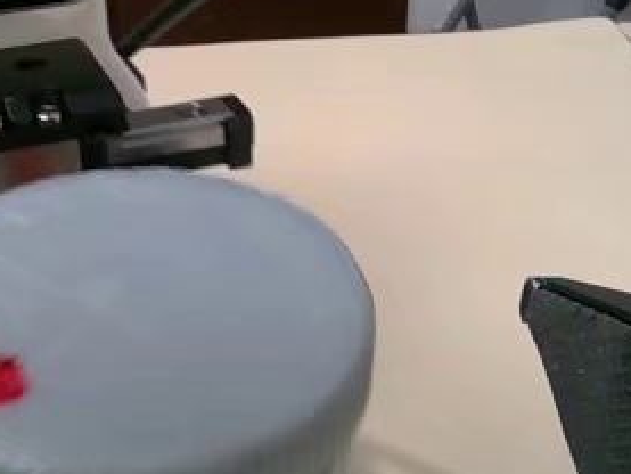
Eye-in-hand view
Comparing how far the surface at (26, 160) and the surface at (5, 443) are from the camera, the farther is the surface at (26, 160).
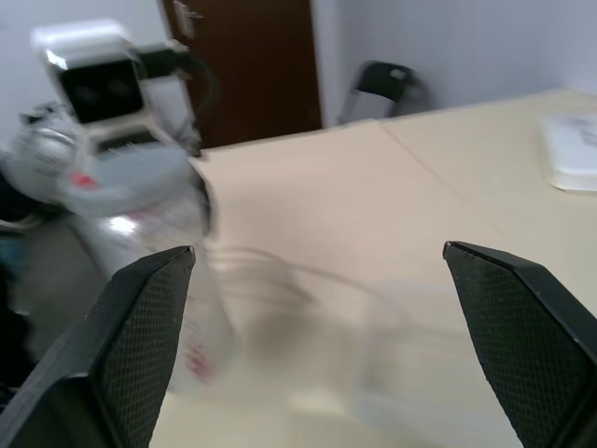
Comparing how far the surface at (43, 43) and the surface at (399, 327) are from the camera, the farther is the surface at (399, 327).
